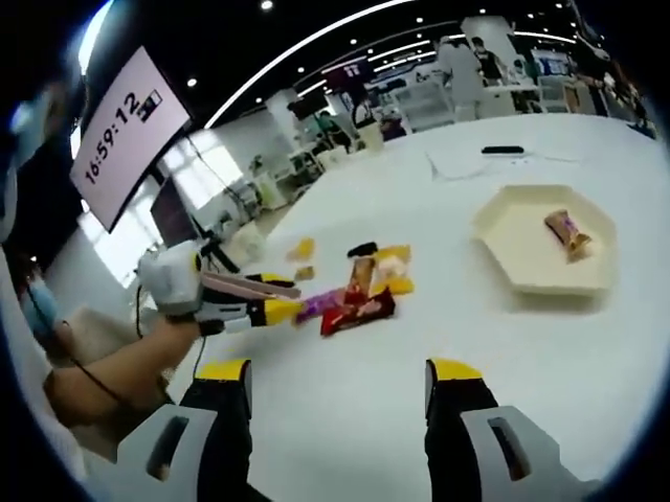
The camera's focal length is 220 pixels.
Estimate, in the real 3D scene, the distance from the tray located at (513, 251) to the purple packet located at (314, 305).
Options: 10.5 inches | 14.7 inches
10.5 inches
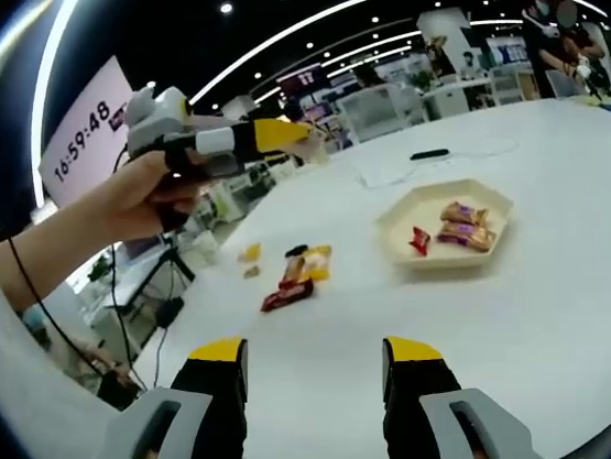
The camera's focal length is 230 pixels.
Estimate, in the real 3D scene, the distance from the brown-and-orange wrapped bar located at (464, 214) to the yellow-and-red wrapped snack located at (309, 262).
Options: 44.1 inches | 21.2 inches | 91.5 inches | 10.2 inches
10.2 inches
